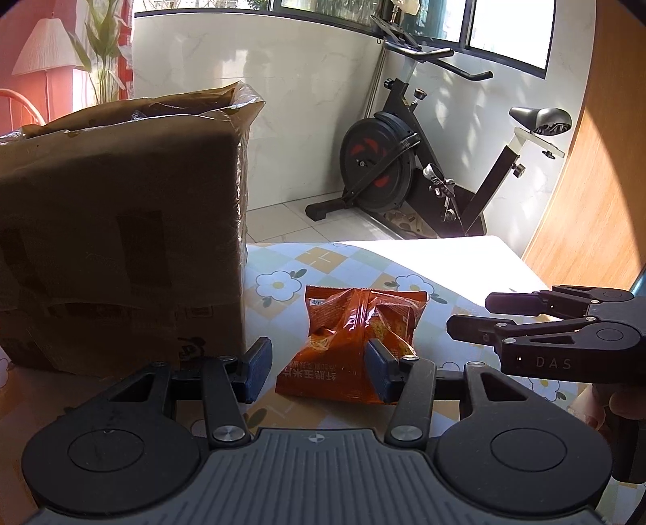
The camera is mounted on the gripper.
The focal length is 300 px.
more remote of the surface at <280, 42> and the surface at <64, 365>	the surface at <280, 42>
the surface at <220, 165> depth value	13.6 centimetres
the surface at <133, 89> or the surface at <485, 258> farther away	the surface at <133, 89>
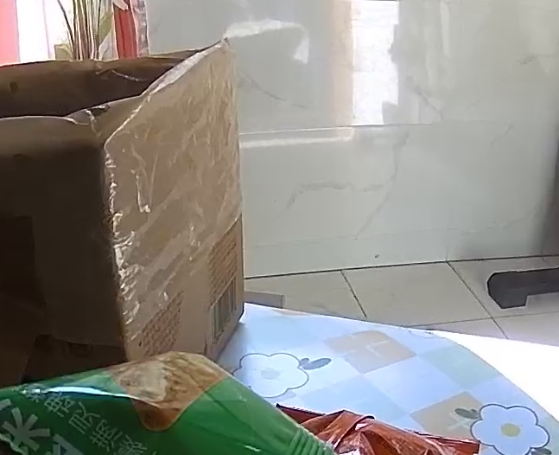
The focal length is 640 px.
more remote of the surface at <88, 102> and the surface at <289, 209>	the surface at <289, 209>
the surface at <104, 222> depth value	29.8 centimetres
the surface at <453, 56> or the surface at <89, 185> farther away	the surface at <453, 56>
